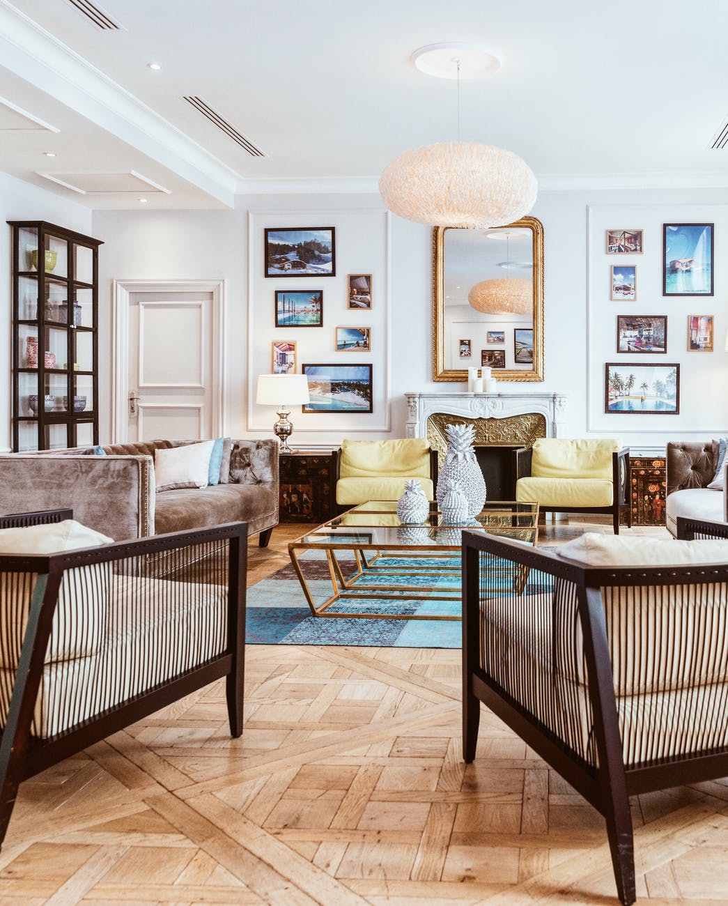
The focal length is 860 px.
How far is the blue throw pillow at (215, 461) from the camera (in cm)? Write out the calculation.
Endpoints: (218, 438), (212, 485)
True span ≈ 33.6 cm
Apparent span = √((218 - 212)² + (485 - 438)²) = 47 px
Depth = focal length × true span / apparent span = 860 × 33.6 / 47 = 614.8 cm
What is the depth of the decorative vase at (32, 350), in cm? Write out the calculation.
Endpoints: (31, 336), (31, 368)
True span ≈ 25.8 cm
Apparent span = 368 - 336 = 32 px
Depth = focal length × true span / apparent span = 860 × 25.8 / 32 = 693.4 cm
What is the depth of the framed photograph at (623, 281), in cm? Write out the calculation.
Endpoints: (623, 265), (623, 301)
True span ≈ 31.9 cm
Apparent span = 301 - 265 = 36 px
Depth = focal length × true span / apparent span = 860 × 31.9 / 36 = 762.1 cm
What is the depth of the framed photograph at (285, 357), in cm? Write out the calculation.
Endpoints: (283, 341), (283, 374)
True span ≈ 30.2 cm
Apparent span = 374 - 341 = 33 px
Depth = focal length × true span / apparent span = 860 × 30.2 / 33 = 787.0 cm
